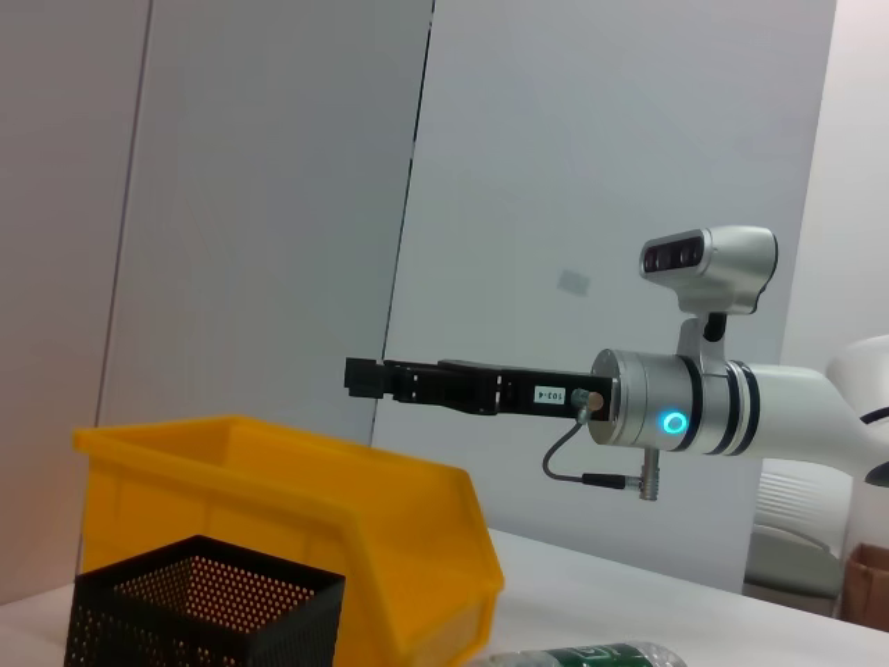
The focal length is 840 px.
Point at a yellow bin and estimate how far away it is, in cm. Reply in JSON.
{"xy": [393, 521], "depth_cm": 53.0}
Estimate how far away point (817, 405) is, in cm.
50.8
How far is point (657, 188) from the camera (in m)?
0.842
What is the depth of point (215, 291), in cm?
65.2
